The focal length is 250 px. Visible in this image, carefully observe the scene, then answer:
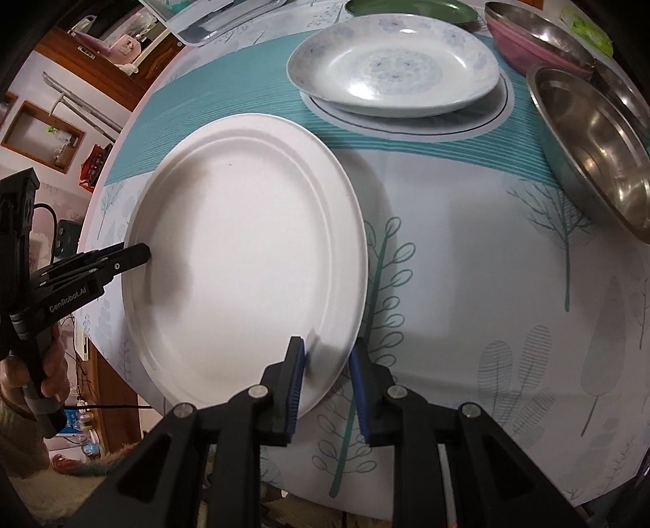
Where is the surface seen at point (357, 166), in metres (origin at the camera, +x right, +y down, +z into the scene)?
(0.021, -0.076, 0.154)

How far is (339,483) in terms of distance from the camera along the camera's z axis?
12.7 centimetres

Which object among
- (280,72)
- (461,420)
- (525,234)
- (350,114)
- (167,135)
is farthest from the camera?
(167,135)

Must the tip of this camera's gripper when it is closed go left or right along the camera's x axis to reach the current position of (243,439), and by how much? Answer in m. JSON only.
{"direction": "left", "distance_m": 0.024}

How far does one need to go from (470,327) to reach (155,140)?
0.415 meters

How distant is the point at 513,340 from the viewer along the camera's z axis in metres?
0.112

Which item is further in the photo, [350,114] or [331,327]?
[350,114]

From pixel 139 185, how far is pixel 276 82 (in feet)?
0.704

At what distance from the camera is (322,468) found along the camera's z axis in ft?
0.433

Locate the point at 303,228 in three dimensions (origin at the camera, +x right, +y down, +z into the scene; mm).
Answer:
(-13, -30, 141)

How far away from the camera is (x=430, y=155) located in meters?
0.141

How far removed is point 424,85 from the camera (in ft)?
0.487

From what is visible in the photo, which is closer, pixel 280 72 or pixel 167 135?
pixel 280 72

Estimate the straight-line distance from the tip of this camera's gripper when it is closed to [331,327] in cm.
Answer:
1.5

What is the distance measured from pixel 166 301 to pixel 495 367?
23.8 cm

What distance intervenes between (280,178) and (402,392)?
0.137m

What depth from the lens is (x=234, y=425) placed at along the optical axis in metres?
0.061

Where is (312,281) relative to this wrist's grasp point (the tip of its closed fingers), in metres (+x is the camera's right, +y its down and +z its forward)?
(-0.009, -0.035, 0.008)

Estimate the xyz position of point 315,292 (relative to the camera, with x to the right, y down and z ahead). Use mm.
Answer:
(-6, 7, 135)

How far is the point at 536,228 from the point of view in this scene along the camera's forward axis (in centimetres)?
11.4

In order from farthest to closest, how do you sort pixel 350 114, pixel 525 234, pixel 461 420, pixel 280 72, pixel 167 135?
pixel 167 135
pixel 280 72
pixel 350 114
pixel 525 234
pixel 461 420

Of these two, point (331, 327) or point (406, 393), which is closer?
point (406, 393)

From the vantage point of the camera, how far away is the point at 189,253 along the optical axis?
0.551 ft

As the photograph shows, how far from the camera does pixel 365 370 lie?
0.094 m

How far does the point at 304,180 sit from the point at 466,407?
0.136 meters

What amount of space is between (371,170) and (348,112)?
0.062 m

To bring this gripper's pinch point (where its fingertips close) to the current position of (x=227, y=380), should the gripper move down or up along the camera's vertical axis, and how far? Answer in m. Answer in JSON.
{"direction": "down", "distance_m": 0.031}
